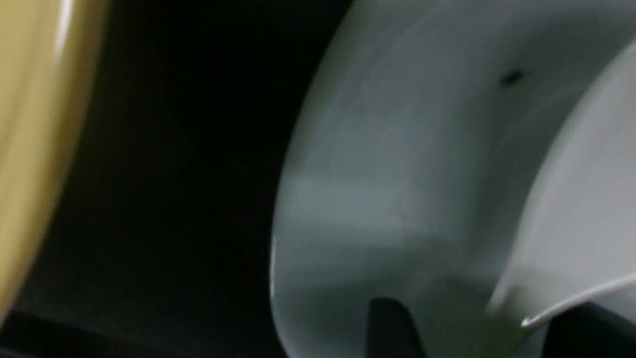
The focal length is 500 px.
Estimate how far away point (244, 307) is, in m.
0.145
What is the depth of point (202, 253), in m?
0.140
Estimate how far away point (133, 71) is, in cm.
12.2
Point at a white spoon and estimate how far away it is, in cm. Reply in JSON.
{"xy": [573, 253], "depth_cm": 10.9}
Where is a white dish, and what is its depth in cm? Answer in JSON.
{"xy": [421, 139], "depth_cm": 10.8}
